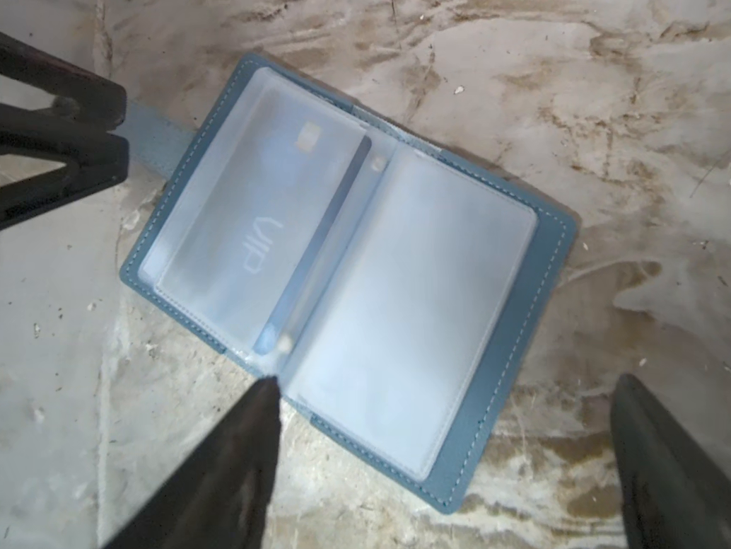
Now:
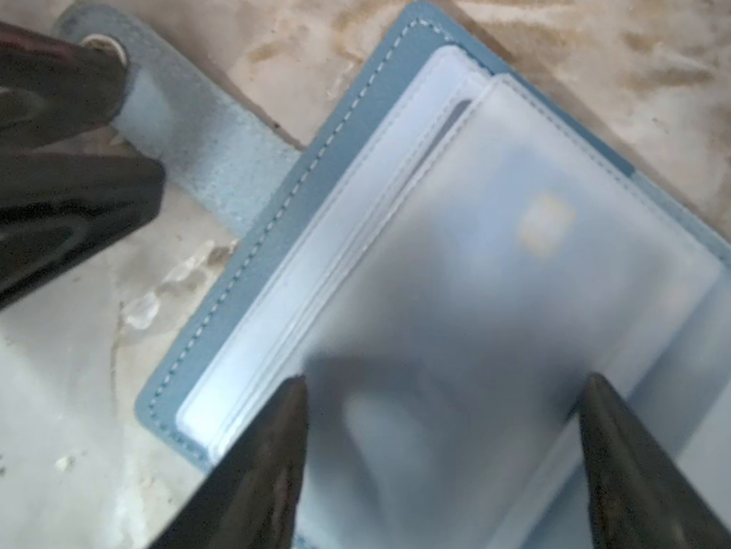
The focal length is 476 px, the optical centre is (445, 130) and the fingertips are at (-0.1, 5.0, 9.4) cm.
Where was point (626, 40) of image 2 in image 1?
[356, 46]
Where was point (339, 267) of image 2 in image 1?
[214, 175]
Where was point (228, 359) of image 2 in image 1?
[166, 230]
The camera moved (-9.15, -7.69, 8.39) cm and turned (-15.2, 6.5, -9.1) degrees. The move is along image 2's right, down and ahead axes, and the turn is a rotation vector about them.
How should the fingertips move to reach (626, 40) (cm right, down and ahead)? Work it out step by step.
Same point in image 1: (356, 46)
Lens distortion: small
Corrected for the turn = (356, 46) rotated by (15.2, -6.5, 9.1) degrees = (315, -118)
Disparity in x = 315 − 626 = -311 px
Pixels from centre = 315 − 445 = -130 px
Depth = (focal length × move right − pixels from centre × move ahead) / disparity = (476 × (-9.15) − (-130) × 8.39) / (-311) = (-4355.4 − (-1090.7)) / (-311) = -3264.7 / (-311) = 10.5 cm
Right of the camera ≈ 4.0 cm
Down from the camera ≈ -1.8 cm
Offset = (right, down, depth) − fingertips = (4.0, -1.8, 10.5) − (-0.1, 5.0, 9.4) = (4.1, -6.8, 1.1) cm
If I closed now, would that point be between the fingertips? no
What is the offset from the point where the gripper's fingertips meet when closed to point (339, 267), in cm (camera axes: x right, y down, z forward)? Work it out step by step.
Same point in image 1: (214, 175)
Lens distortion: small
Corrected for the turn = (214, 175) rotated by (15.2, -6.5, 9.1) degrees = (143, 2)
Disparity in y = 2 − 267 = -265 px
Pixels from centre = 2 − 130 = -128 px
Depth = (focal length × move down − pixels from centre × move ahead) / disparity = (476 × (-7.69) − (-128) × 8.39) / (-265) = (-3660.44 − (-1073.92)) / (-265) = -2586.52 / (-265) = 9.8 cm
Right of the camera ≈ -2.2 cm
Down from the camera ≈ 2.6 cm
Offset = (right, down, depth) − fingertips = (-2.2, 2.6, 9.8) − (-0.1, 5.0, 9.4) = (-2.1, -2.4, 0.4) cm
If I closed now, would that point be between the fingertips? no
